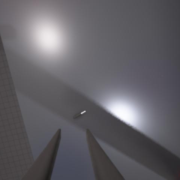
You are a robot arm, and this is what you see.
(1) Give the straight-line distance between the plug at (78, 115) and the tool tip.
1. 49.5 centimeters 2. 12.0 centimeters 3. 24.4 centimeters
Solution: 2.
